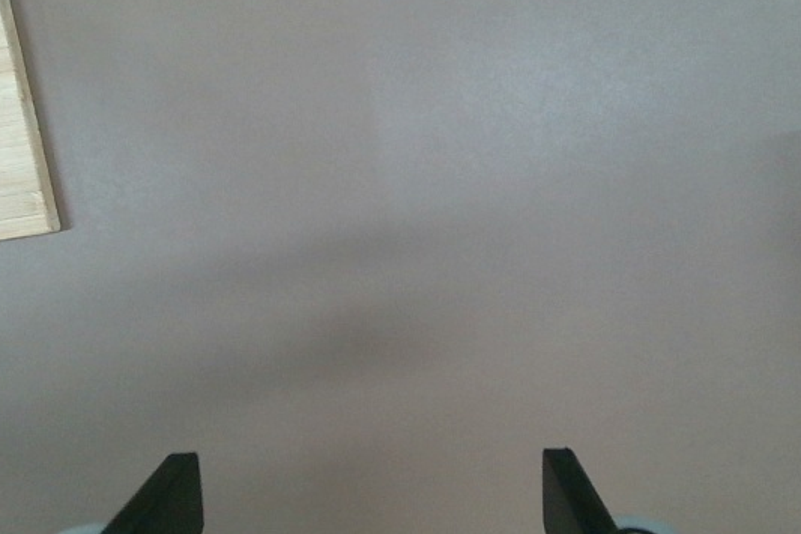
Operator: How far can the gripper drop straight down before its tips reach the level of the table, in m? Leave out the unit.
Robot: 0.394
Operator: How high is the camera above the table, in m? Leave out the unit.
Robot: 0.546
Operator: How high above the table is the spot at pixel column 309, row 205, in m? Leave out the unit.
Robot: 0.000
